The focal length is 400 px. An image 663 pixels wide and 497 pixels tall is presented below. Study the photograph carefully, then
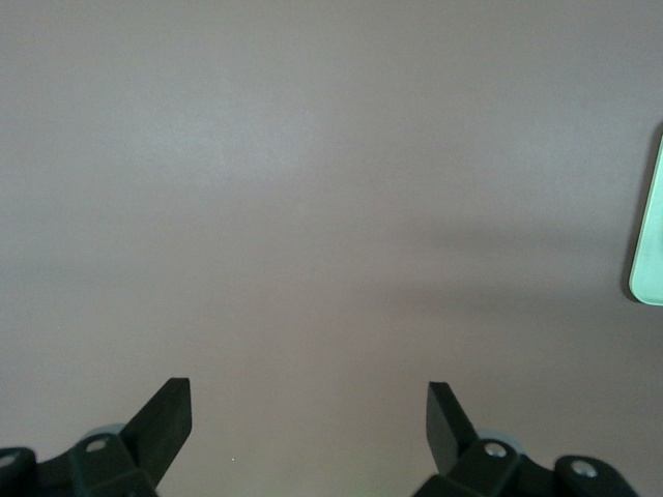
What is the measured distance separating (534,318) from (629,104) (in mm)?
321

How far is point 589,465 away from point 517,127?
0.54 meters

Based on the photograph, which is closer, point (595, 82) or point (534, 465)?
point (534, 465)

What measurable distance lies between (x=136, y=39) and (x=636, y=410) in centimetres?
91.6

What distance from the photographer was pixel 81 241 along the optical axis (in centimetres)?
60.6

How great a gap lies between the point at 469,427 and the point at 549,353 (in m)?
0.57

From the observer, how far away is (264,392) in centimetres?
63.4

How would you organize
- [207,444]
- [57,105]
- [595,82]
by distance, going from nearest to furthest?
1. [595,82]
2. [57,105]
3. [207,444]

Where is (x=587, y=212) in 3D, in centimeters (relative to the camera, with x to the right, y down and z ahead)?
(36.0, -5.7, 56.6)

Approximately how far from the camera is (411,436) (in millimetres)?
634

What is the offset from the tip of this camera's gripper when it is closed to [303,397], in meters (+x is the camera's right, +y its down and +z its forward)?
(-0.040, 0.165, 0.468)

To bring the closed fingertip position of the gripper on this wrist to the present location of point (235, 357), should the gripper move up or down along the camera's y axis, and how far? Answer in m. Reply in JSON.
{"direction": "down", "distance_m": 0.102}

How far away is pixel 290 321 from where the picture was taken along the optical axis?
2.008 ft

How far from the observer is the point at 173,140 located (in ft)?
1.89

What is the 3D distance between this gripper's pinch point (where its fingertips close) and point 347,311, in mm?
443

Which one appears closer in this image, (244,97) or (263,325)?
(244,97)

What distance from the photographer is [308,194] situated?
22.80 inches

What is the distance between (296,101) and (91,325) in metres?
0.47

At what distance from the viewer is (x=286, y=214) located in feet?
1.92

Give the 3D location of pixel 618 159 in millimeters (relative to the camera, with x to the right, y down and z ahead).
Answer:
(394, -129, 552)

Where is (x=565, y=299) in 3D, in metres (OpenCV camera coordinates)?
(0.340, 0.069, 0.588)

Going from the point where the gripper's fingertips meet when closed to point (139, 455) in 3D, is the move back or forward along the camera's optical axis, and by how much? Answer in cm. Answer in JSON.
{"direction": "back", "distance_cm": 5.0}

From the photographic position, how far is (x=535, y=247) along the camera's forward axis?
0.58m

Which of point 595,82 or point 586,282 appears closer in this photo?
point 595,82

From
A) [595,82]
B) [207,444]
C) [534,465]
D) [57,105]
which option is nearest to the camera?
[534,465]

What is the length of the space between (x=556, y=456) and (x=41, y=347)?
838 millimetres

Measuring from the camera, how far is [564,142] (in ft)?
1.81
